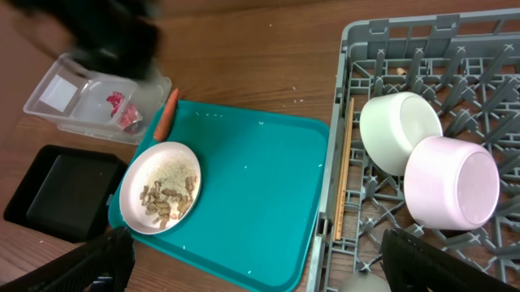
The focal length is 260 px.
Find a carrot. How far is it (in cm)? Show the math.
Pixel: (166, 113)
Endpoints: (157, 141), (178, 92)
Size in pixels = √((178 − 157)² + (141 − 92)²) = 53 px
True size ≈ 12.6 cm
Distance from the camera = focal length × true size / size in pixels = 260 × 12.6 / 53 = 61.8 cm
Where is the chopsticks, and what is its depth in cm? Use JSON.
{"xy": [344, 175], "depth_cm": 41.9}
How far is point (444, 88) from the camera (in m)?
0.443
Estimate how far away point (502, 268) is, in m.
0.318
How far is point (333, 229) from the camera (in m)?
0.388
